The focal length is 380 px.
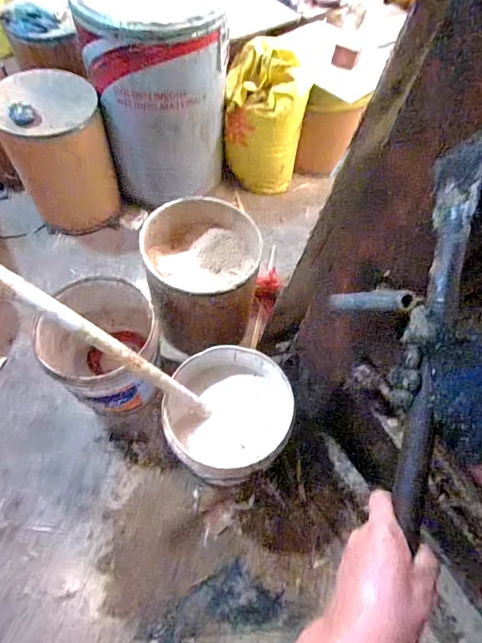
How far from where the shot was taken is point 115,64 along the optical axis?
1116 millimetres

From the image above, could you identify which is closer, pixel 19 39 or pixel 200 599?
pixel 200 599

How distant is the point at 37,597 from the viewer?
0.952 meters

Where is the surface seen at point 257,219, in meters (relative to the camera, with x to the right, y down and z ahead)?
(0.072, -0.436, 1.625)

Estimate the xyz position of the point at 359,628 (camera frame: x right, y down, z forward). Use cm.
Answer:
(8.1, 20.9, 25.9)

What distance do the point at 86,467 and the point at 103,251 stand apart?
0.790m

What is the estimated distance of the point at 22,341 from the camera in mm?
1222

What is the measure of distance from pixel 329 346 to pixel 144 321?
0.589 meters

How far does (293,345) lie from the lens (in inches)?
37.60

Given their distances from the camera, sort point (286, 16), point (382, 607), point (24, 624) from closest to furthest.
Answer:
point (382, 607), point (24, 624), point (286, 16)

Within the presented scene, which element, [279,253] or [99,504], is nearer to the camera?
[99,504]

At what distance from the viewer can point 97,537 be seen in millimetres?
1020

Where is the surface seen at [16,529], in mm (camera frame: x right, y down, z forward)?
(-603, 560, 1024)

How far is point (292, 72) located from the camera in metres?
1.335

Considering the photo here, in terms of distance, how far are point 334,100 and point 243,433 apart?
1.251 meters

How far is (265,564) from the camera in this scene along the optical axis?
39.95 inches

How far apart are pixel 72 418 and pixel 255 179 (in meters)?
1.144

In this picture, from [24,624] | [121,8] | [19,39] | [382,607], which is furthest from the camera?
[19,39]

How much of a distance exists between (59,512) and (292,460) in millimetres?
662

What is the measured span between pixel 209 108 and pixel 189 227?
0.462 metres

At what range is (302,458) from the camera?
3.617ft

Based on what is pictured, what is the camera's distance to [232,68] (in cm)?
137.8

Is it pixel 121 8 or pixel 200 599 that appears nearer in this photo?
pixel 200 599
